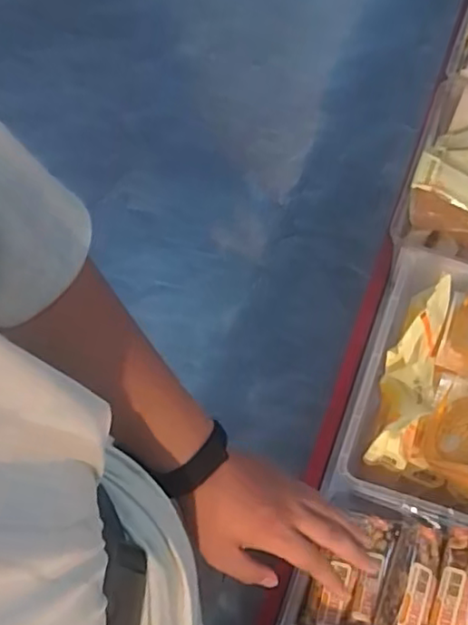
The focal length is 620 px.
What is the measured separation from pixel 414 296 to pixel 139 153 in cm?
138.3

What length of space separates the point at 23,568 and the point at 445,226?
25.85 inches

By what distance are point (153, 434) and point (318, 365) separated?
110.2 cm

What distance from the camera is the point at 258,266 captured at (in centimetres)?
175.2

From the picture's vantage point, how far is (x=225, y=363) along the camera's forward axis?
157.1 centimetres

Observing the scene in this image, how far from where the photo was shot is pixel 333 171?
1.883 meters

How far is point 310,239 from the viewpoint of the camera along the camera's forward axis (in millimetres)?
1754

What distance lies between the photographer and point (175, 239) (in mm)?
1793

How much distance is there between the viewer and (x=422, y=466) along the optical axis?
0.629 m

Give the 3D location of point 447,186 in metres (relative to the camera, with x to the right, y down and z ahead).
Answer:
(0.260, -0.146, 0.752)

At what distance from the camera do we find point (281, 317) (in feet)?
5.432

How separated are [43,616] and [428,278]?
0.593 m

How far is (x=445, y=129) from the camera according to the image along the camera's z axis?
914 millimetres

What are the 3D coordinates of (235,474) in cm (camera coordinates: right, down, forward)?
(0.3, 13.2, 48.3)

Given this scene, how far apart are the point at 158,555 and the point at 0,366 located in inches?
6.81

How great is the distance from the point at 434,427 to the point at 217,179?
1.371m

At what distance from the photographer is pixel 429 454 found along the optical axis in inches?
23.60

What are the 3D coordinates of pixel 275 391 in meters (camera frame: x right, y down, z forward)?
(0.106, 0.199, 1.483)
